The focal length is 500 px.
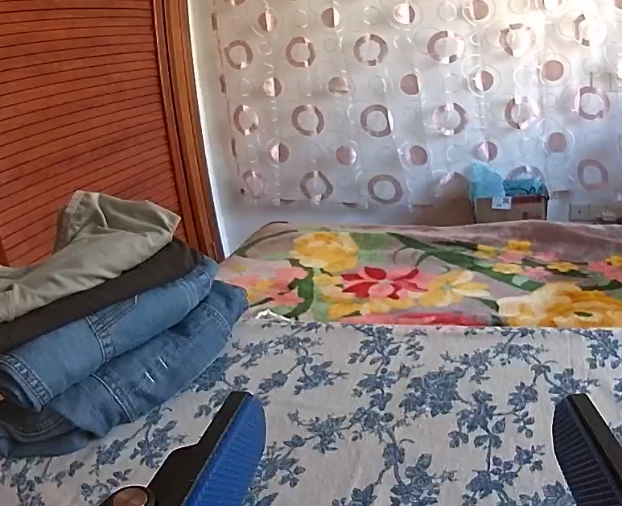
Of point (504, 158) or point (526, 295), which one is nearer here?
point (526, 295)

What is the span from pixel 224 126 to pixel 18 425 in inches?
86.30

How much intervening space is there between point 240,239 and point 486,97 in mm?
1404

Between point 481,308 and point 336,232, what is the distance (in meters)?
0.627

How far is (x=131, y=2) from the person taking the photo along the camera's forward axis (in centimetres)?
114.9

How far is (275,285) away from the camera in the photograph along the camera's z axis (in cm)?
127.6

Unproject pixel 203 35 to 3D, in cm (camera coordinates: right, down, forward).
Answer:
(-56.6, -105.7, 226.2)

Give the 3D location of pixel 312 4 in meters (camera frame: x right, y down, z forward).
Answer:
(-0.033, -1.101, 2.037)

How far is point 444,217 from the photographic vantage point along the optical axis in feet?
7.164

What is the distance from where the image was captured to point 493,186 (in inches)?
77.18

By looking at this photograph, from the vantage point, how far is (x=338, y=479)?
33.5cm

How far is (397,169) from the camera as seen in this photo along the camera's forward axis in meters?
2.189

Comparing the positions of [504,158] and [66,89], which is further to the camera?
[504,158]

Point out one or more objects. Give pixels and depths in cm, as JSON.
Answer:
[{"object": "sheer curtain", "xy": [462, 46], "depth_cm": 190.2}, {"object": "bright floral blanket", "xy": [494, 279], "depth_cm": 115.1}]

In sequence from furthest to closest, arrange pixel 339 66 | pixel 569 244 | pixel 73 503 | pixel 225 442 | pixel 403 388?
pixel 339 66 > pixel 569 244 > pixel 403 388 > pixel 73 503 > pixel 225 442

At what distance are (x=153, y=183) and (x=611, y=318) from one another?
118.9 centimetres

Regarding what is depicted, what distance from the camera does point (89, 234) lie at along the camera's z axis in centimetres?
41.1

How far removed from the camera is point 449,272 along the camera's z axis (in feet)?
4.039
